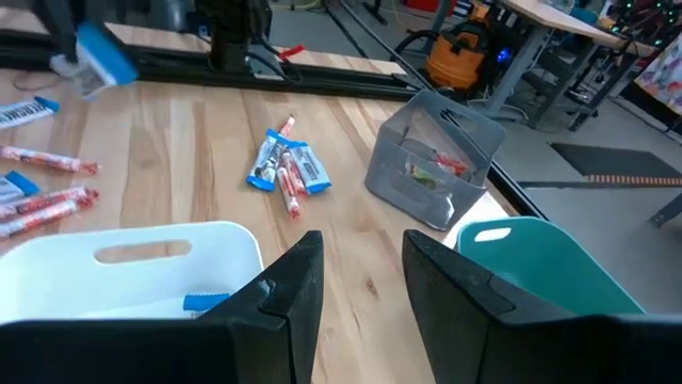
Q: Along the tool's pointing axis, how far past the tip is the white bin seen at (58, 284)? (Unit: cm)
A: Roughly 8.1 cm ahead of the tips.
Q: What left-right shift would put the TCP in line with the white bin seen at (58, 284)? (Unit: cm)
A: 18.4 cm left, roughly.
